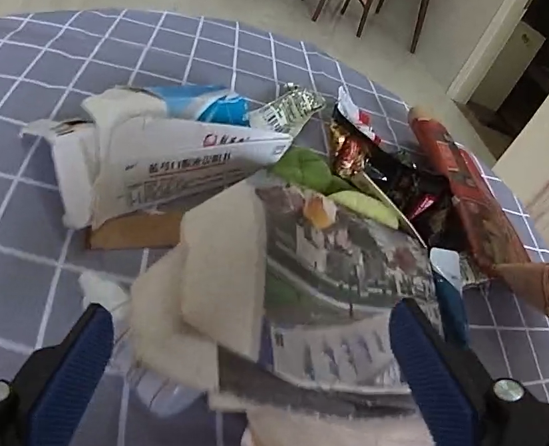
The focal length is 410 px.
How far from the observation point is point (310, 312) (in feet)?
0.424

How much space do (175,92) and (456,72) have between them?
2.819m

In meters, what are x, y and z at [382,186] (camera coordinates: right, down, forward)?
(0.059, -0.020, 0.217)

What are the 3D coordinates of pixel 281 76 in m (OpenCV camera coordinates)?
(0.006, -0.111, 0.297)

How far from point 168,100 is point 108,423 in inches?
5.46

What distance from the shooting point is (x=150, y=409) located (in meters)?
0.122

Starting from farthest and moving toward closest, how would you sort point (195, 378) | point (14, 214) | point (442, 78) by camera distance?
point (442, 78) → point (14, 214) → point (195, 378)

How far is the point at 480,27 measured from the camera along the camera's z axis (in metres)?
2.262

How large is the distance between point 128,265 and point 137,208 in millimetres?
27

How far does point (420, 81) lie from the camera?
253.5cm

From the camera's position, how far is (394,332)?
10.6 centimetres

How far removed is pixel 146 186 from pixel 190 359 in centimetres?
8.0

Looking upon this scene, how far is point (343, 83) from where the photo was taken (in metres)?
0.329

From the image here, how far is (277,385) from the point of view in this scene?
11.3 cm

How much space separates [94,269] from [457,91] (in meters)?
2.868

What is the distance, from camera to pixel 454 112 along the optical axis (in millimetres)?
2399

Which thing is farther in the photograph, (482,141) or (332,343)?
(482,141)

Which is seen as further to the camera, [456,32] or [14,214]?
[456,32]

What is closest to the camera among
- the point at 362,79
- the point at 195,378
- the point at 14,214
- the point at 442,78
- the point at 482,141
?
the point at 195,378

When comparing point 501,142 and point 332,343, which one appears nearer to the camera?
point 332,343

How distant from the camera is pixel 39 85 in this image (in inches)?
7.72

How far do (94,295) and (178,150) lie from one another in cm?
6.8

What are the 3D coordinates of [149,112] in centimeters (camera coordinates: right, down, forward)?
(-5.3, -4.6, 16.3)
